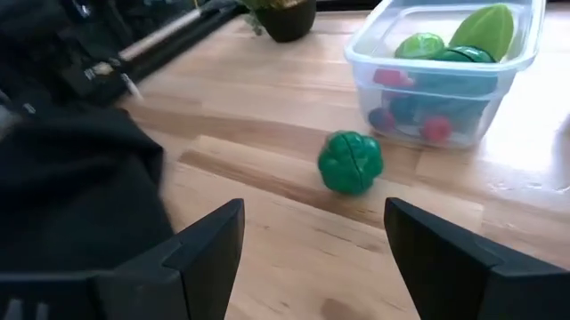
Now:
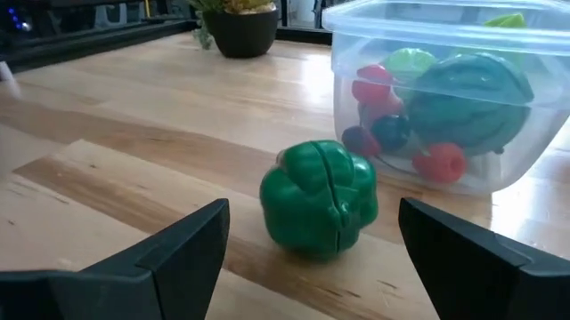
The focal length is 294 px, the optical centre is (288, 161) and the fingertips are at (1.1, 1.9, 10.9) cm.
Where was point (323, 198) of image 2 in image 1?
[349, 165]
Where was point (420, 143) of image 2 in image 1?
[423, 115]
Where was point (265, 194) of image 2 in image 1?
[320, 164]
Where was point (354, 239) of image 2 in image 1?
[371, 183]
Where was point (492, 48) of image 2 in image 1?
[451, 73]
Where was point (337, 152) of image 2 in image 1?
[355, 140]
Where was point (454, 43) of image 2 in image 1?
[424, 71]
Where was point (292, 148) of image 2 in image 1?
[333, 139]
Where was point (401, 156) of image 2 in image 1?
[411, 124]
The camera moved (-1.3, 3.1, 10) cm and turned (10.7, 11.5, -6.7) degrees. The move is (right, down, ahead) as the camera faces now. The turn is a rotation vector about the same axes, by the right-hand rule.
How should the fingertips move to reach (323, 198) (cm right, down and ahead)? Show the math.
Same point in image 1: (349, 165)
Lens distortion: small
With the camera's turn undone = (349, 165) rotated by (-10.7, -11.5, 6.7) degrees = (286, 224)
Parallax in x = 286 - 323 = -37 px
Pixels from centre = 286 - 288 = -2 px
Depth = (focal length · move right - pixels from centre · move ahead) / parallax = (294 · (-1.3) - (-2) · 10) / (-37) = (-382.2 - (-20)) / (-37) = -362.2 / (-37) = 9.8 cm
Right of the camera = (x - centre x) · depth / focal length = (323 - 288) · 9.8 / 294 = 1.2 cm
Down from the camera = (y - centre y) · depth / focal length = (198 - 161) · 9.8 / 294 = 1.2 cm
From the fingertips = (right, down, depth) - fingertips = (1.2, 1.2, 9.8) - (1.1, 1.9, 10.9) = (0.1, -0.7, -1.1) cm
Between the fingers? yes
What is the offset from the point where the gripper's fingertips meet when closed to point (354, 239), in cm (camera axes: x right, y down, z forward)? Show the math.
Same point in image 1: (371, 183)
Lens distortion: small
With the camera's turn undone = (371, 183) rotated by (-10.7, -11.5, 6.7) degrees = (305, 244)
Parallax in x = 305 - 354 = -49 px
Pixels from centre = 305 - 288 = 17 px
Depth = (focal length · move right - pixels from centre · move ahead) / parallax = (294 · (-1.3) - 17 · 10) / (-49) = (-382.2 - 170) / (-49) = -552.2 / (-49) = 11.3 cm
Right of the camera = (x - centre x) · depth / focal length = (354 - 288) · 11.3 / 294 = 2.5 cm
Down from the camera = (y - centre y) · depth / focal length = (239 - 161) · 11.3 / 294 = 3.0 cm
From the fingertips = (right, down, depth) - fingertips = (2.5, 3.0, 11.3) - (1.1, 1.9, 10.9) = (1.4, 1.1, 0.4) cm
Between the fingers? maybe
